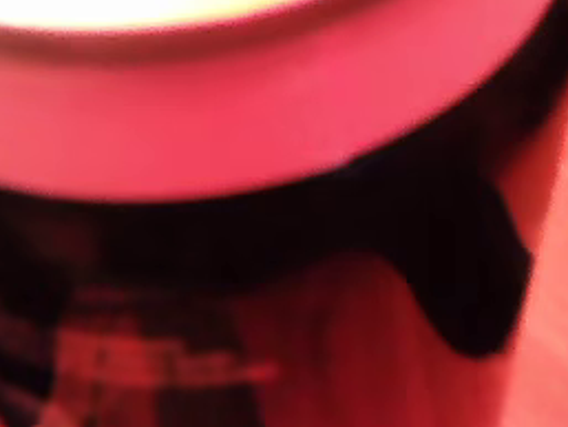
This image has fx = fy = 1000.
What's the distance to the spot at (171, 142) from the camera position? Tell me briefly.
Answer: 0.060 m.
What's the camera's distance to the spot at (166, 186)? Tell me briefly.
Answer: About 0.061 m from the camera.
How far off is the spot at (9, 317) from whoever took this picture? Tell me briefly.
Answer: It's roughly 0.072 m from the lens.
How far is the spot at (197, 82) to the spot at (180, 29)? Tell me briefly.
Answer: I get 0.003 m.
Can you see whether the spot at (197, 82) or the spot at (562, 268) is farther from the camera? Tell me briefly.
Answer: the spot at (562, 268)
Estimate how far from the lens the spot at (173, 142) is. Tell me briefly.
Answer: Its depth is about 0.060 m.
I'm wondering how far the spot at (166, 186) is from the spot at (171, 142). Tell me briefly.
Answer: About 0.003 m.
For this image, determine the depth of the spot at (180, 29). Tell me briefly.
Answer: Looks like 0.056 m.
